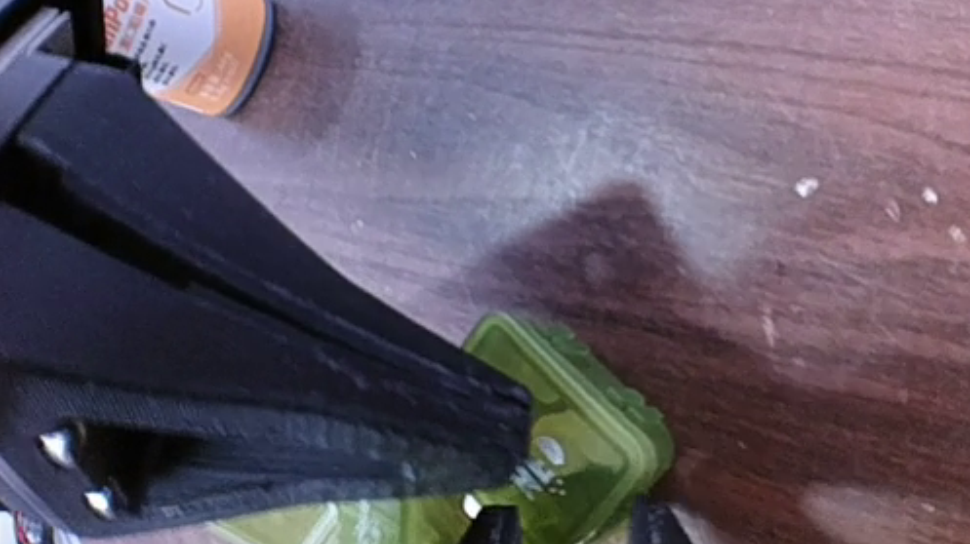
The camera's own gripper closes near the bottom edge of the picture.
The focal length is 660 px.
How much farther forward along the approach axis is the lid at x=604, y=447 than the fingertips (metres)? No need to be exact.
about 0.01 m
